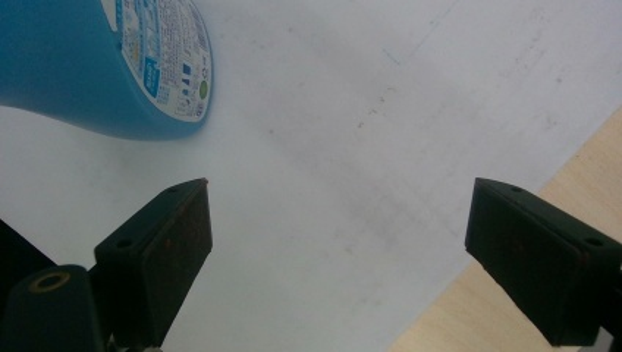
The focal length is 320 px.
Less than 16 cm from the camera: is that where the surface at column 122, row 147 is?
no

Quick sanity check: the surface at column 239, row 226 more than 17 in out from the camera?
no

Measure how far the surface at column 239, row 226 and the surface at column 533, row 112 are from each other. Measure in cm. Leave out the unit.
23.4

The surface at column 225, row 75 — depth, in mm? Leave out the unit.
236

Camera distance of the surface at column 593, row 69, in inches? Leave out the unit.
8.6

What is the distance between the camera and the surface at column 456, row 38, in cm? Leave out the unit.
22.2

